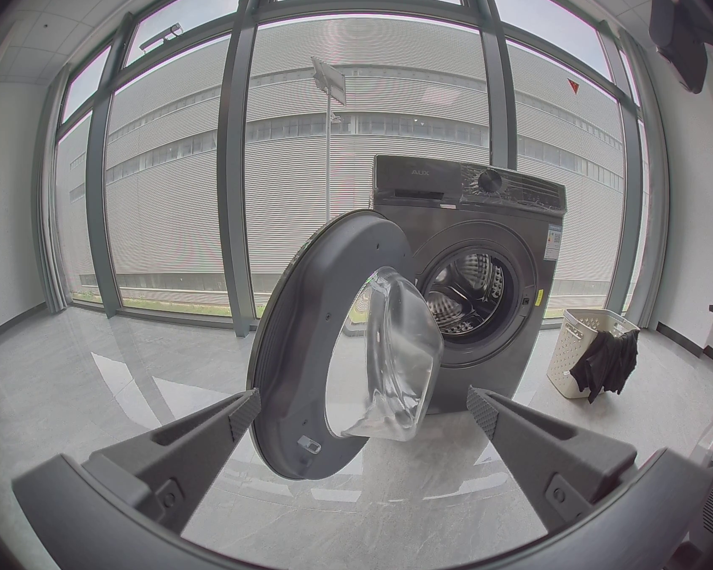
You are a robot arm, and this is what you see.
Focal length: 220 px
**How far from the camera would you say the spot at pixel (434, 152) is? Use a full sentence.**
The camera is separated from the spot at pixel (434, 152) by 1035 mm.

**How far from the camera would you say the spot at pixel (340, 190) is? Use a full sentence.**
The camera is separated from the spot at pixel (340, 190) by 1116 mm.

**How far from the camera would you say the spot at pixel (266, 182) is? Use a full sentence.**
The camera is separated from the spot at pixel (266, 182) by 1118 mm.

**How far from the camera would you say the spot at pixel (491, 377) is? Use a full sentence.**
The camera is separated from the spot at pixel (491, 377) by 665 mm.

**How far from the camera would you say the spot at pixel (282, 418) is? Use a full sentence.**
The camera is separated from the spot at pixel (282, 418) by 189 mm.

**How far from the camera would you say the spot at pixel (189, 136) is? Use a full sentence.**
The camera is separated from the spot at pixel (189, 136) by 1006 mm.

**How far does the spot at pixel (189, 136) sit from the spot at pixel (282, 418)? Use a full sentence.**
The straight-line distance between the spot at pixel (282, 418) and the spot at pixel (189, 136) is 1664 mm.

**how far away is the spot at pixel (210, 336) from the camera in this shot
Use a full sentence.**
The spot at pixel (210, 336) is at a depth of 1221 mm.

